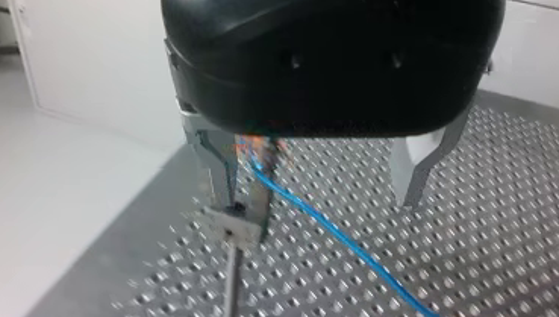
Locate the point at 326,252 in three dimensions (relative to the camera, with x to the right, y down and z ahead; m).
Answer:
(0.039, 0.079, 0.384)

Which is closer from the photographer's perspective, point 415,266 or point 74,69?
point 415,266

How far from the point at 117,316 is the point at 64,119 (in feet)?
4.955

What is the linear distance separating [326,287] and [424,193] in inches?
6.56

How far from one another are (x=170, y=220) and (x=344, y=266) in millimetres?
152

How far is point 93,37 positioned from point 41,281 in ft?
2.399

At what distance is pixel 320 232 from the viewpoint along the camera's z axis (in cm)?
40.2

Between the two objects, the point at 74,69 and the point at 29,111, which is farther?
the point at 29,111

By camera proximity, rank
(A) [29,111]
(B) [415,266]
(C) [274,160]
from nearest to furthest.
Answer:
1. (C) [274,160]
2. (B) [415,266]
3. (A) [29,111]

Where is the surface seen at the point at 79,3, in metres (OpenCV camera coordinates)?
(-0.587, -0.454, 1.367)

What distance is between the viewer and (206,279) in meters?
0.348

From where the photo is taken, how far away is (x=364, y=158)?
0.501 m

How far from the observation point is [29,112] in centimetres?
165.6

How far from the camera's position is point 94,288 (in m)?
0.329

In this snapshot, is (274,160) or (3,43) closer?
(274,160)

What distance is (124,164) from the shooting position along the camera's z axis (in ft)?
4.902

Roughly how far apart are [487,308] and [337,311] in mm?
120

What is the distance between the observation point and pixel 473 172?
0.505 metres

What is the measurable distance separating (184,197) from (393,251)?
0.190 metres

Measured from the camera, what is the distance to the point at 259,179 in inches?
8.37

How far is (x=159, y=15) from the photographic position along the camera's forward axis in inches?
51.31

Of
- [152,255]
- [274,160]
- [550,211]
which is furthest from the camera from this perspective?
[550,211]

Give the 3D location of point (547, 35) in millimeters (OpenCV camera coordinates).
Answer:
(493, -226, 855)
